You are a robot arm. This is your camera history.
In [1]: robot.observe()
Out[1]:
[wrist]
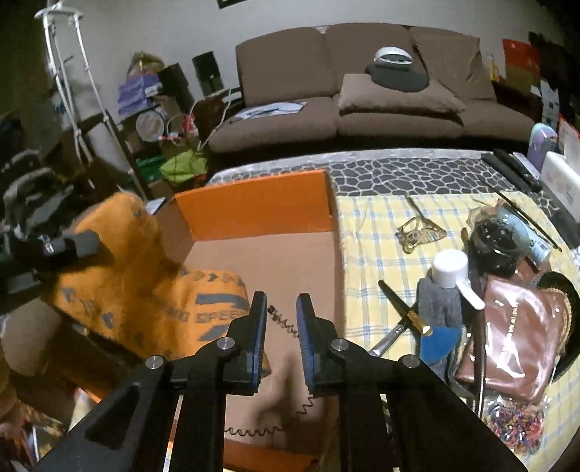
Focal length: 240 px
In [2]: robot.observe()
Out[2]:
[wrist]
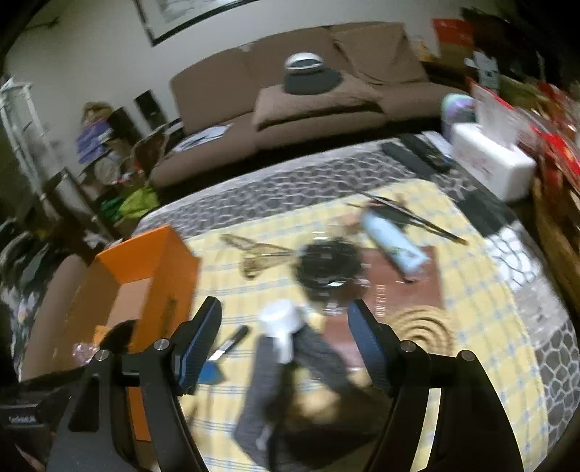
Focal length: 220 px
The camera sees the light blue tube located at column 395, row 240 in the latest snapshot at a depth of 24.1cm.
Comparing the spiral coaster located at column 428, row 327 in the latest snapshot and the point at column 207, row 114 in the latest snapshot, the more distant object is the point at column 207, row 114 in the latest snapshot.
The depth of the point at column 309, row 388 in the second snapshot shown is 18.7cm.
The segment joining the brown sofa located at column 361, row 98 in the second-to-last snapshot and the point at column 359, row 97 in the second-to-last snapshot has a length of 1.2cm.
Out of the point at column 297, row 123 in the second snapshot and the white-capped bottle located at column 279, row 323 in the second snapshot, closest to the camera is the white-capped bottle located at column 279, row 323 in the second snapshot.
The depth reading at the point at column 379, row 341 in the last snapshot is 7.5cm.
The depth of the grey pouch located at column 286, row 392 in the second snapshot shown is 18.6cm.
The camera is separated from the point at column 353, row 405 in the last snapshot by 15.8cm.
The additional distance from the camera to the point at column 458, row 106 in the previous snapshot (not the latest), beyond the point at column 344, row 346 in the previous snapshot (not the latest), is 60.8cm.
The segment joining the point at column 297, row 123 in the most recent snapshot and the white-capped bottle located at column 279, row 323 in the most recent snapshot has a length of 85.6cm.
